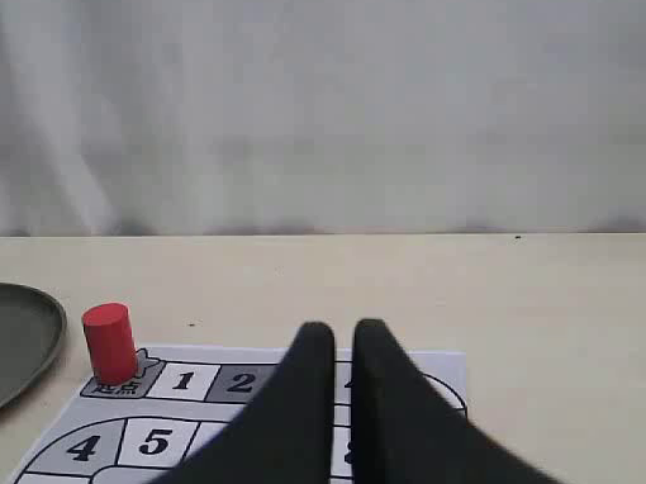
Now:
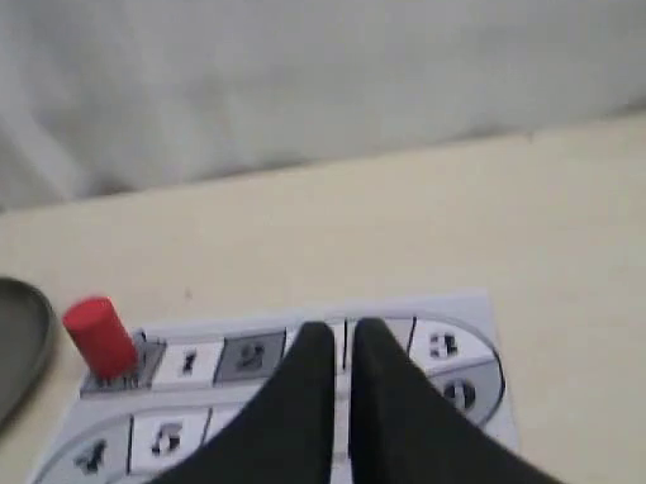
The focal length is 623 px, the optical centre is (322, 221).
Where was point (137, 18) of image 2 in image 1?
[190, 83]
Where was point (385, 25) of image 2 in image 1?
[403, 121]
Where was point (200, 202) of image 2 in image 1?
[214, 251]
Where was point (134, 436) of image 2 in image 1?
[126, 436]
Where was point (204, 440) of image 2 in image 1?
[190, 447]
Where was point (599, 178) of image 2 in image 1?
[578, 278]
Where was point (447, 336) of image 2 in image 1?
hidden
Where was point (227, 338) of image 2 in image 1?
[222, 363]
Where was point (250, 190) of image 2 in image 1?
[261, 247]
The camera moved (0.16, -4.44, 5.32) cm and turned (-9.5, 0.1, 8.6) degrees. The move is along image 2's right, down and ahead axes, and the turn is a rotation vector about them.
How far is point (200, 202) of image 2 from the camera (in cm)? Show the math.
Match in image 1: (214, 251)
Lens distortion: small
Without the rotation = (214, 251) rotated by (9.5, -0.1, -8.6) degrees = (210, 164)
Disparity in y = 164 - 202 = -38 px
Pixels from centre = 164 - 221 = -57 px
Depth = (focal length * move down - pixels from centre * move ahead) / disparity = (623 * (-4.44) - (-57) * 5.32) / (-38) = (-2766.12 - (-303.24)) / (-38) = -2462.88 / (-38) = 64.8 cm
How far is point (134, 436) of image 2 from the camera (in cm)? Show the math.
Match in image 1: (126, 436)
Lens distortion: small
Without the rotation = (126, 436) rotated by (9.5, -0.1, -8.6) degrees = (159, 351)
Disparity in y = 351 - 436 = -85 px
Pixels from centre = 351 - 221 = 130 px
Depth = (focal length * move down - pixels from centre * move ahead) / disparity = (623 * (-4.44) - 130 * 5.32) / (-85) = (-2766.12 - 691.6) / (-85) = -3457.72 / (-85) = 40.7 cm
